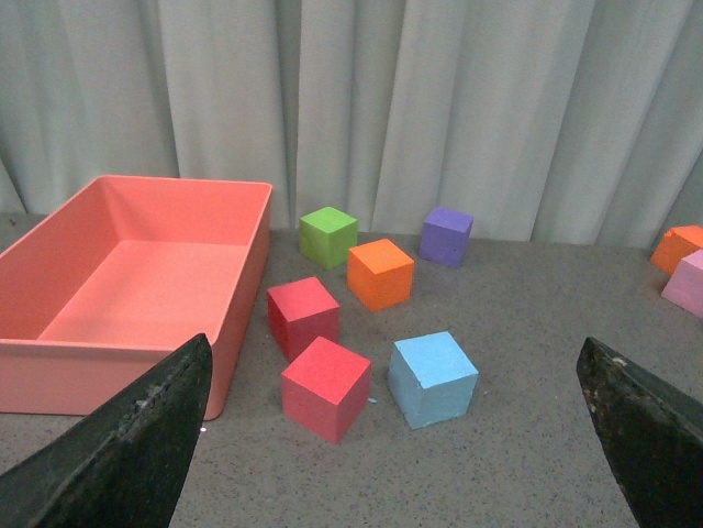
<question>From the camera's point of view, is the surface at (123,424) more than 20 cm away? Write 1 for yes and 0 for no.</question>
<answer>0</answer>
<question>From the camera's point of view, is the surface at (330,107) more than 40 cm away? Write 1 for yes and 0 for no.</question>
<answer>1</answer>
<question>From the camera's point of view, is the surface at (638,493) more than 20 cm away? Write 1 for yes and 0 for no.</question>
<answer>0</answer>
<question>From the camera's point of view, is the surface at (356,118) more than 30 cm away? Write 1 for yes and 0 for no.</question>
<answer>1</answer>
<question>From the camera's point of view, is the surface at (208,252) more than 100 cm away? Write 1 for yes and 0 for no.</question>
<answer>0</answer>
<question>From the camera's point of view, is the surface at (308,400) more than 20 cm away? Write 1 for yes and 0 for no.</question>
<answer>1</answer>
